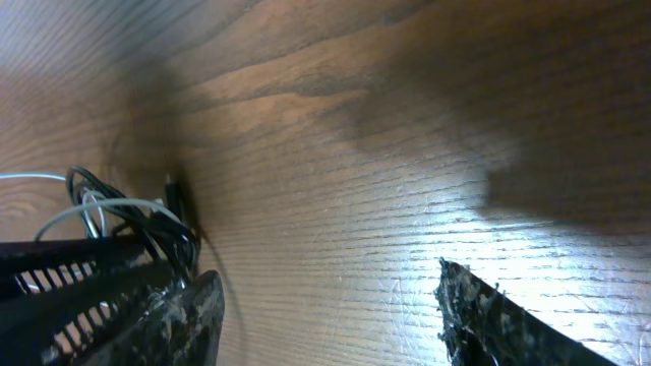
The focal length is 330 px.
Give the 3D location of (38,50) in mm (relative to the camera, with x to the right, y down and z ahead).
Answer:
(-241, -111, 277)

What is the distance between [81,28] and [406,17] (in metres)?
0.235

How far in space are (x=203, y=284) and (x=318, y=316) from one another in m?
0.101

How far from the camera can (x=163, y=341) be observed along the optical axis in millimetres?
64

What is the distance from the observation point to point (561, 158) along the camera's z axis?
9.7cm

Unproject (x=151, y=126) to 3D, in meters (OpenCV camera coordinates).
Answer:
(-0.110, -0.035, 0.211)

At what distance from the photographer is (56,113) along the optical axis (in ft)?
0.945

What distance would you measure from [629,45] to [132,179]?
27.1cm

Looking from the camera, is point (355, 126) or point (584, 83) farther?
point (355, 126)

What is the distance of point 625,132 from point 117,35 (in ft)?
0.836

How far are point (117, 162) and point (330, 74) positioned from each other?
0.198 m

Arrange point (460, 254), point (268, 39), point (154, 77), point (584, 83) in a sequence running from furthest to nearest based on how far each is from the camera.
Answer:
1. point (154, 77)
2. point (268, 39)
3. point (460, 254)
4. point (584, 83)

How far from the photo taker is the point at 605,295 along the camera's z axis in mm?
99

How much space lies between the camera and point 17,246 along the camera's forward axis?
16.9 cm

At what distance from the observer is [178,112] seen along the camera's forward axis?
0.192 meters

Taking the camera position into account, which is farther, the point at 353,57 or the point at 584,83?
the point at 353,57

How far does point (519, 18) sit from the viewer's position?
0.094m

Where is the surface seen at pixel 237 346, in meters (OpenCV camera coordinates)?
(-0.057, 0.111, 0.221)

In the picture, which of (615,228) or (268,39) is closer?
(615,228)

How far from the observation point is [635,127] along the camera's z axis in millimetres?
87

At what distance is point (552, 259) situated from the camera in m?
0.105

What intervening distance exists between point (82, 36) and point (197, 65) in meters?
0.126

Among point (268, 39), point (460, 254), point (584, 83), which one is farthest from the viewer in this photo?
point (268, 39)
